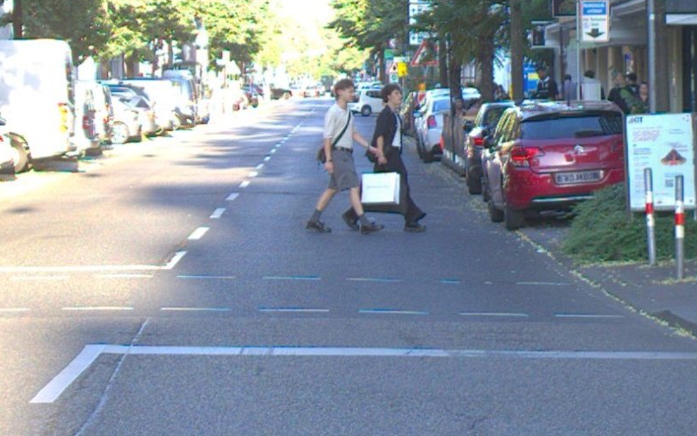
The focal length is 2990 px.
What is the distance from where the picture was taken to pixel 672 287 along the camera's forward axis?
23.9m

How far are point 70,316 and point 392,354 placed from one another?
3.34 meters

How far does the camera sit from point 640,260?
2728cm

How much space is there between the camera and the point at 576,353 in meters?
18.0

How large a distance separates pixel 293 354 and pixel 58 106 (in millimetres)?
41366

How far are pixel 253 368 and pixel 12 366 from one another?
1.34 m

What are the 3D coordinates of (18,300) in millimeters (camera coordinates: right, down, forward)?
(-2464, 610, 22404)

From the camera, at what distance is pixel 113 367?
1662 cm

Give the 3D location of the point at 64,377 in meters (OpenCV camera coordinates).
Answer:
(-1.52, 0.85, 16.05)

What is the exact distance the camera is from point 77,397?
1492 cm

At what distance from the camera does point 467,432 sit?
44.2ft

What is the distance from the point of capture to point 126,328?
19.1 metres

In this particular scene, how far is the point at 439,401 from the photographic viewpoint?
48.4 feet

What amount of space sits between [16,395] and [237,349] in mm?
3170

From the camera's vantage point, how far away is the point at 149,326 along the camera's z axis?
765 inches

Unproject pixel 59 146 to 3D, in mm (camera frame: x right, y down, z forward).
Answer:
(-5649, -1384, 58477)
